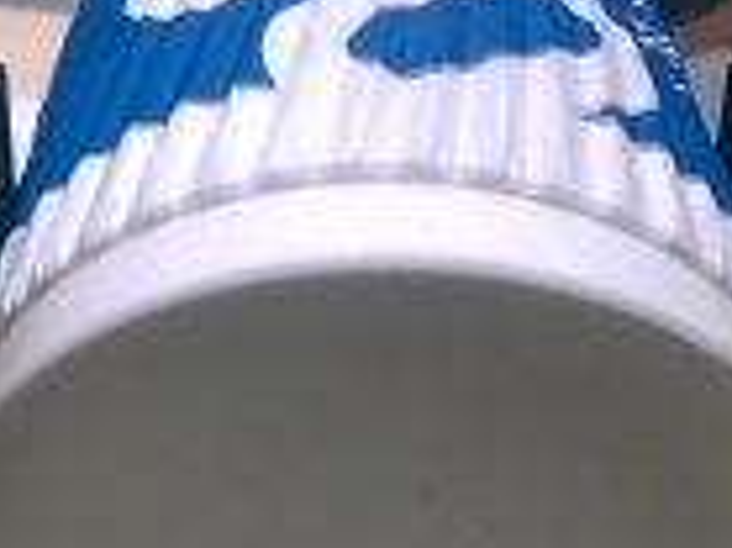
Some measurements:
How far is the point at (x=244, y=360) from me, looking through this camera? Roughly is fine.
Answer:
7 centimeters
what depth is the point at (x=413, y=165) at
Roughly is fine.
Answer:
7 centimeters
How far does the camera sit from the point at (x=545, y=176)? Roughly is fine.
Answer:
7 centimeters
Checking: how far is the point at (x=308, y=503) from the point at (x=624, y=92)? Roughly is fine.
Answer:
3 centimeters
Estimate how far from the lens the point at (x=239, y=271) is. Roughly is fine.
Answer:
6 centimeters
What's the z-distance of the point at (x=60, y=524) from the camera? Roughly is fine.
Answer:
7 centimeters
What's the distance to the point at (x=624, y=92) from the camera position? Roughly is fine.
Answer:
8 centimeters
